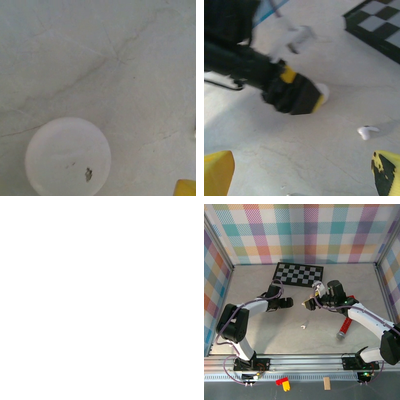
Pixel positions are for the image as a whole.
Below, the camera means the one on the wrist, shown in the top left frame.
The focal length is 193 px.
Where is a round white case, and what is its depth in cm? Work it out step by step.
Position in the image: (68, 160)
Edge pixels: (25, 160), (110, 160)
Size in the image = 110 - 25 = 85 px
True size ~ 5.0 cm
Depth = focal length * true size / size in the image = 193 * 5.0 / 85 = 11.4 cm
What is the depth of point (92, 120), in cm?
13.1
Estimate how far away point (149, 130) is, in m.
0.146
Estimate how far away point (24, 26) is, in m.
0.118
